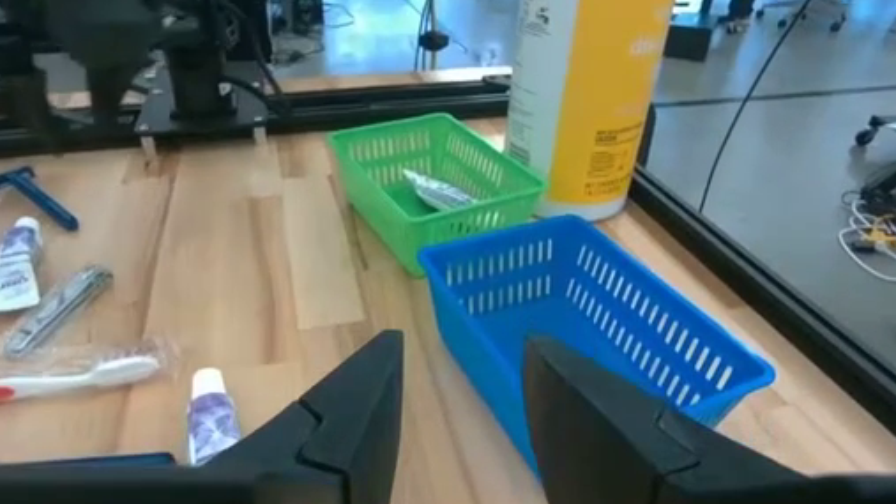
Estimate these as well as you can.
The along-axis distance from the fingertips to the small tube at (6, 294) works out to 0.228 m.
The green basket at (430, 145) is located 0.406 m from the end effector's fingertips.
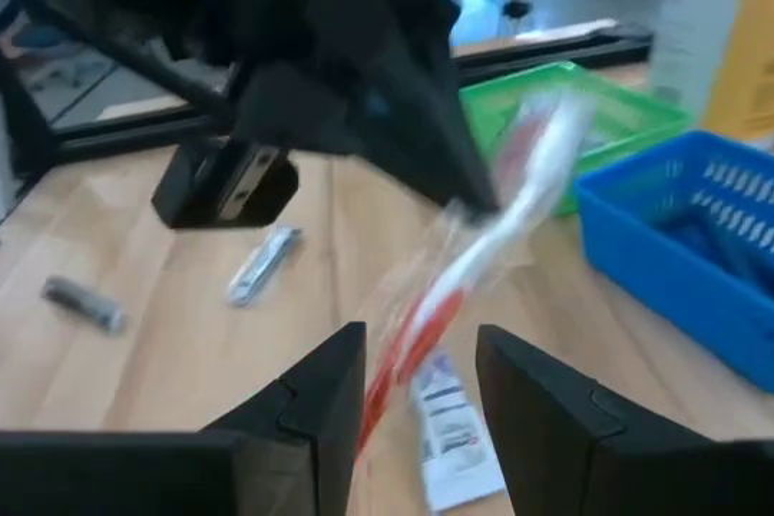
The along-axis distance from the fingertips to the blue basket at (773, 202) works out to 0.174 m.
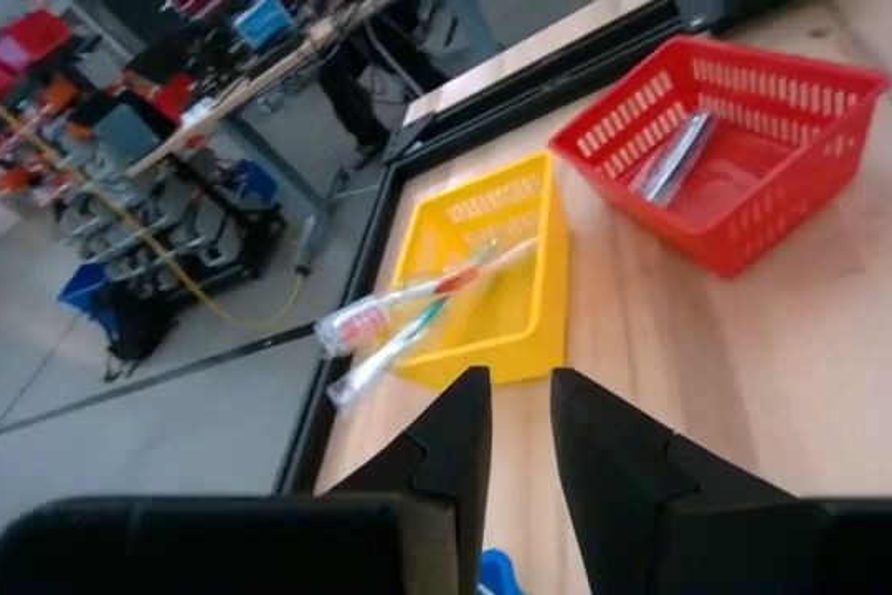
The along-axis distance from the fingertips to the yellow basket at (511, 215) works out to 0.290 m.
